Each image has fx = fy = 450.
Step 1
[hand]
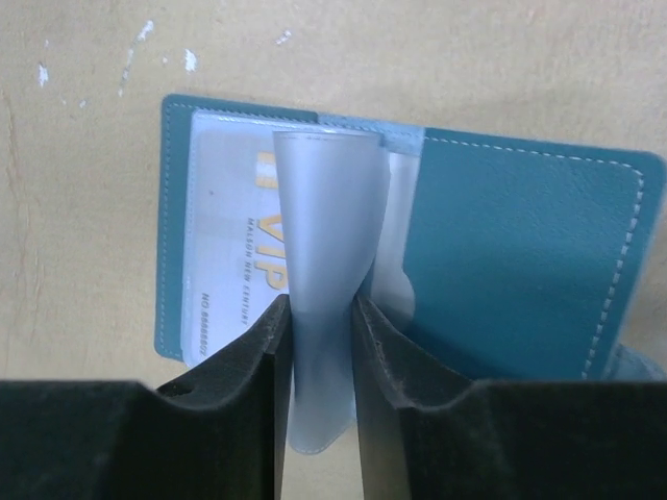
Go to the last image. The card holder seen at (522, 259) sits 12.8 cm from the camera.
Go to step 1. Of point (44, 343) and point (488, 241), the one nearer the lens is point (488, 241).
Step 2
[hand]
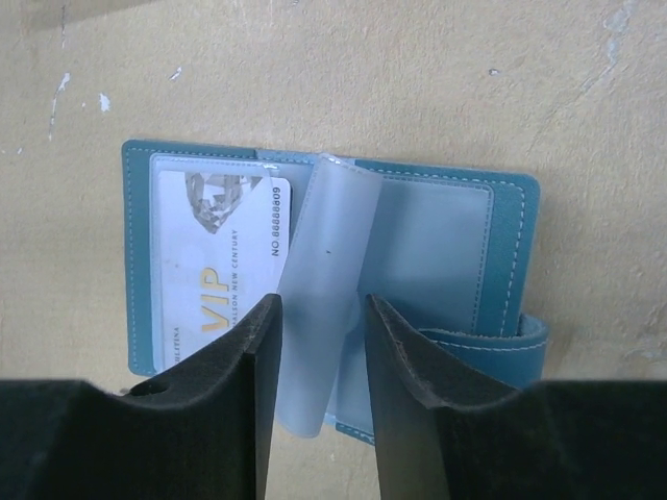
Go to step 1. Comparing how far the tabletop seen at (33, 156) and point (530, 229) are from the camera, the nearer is point (530, 229).
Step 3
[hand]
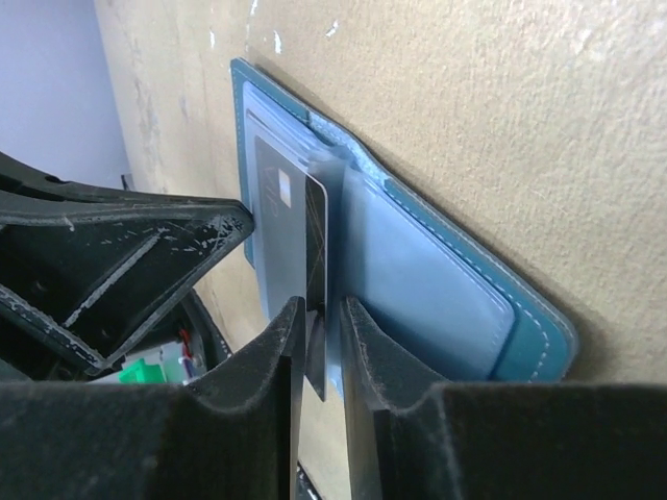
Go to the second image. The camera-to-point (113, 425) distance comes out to 3.8 cm.
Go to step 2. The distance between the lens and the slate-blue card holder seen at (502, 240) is 14.1 cm.
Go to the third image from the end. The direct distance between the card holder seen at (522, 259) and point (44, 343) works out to 21.6 cm.
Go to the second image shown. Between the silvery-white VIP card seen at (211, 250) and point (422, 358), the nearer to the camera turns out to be point (422, 358).
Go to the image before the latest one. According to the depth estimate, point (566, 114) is 14.3 cm from the camera.
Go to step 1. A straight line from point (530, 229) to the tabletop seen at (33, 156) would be 20.0 cm long.
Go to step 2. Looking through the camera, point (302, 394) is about 16.9 cm away.
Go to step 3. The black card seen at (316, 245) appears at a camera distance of 13.8 cm.
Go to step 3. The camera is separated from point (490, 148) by 9.2 cm.
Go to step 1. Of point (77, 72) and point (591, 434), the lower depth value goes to point (591, 434).
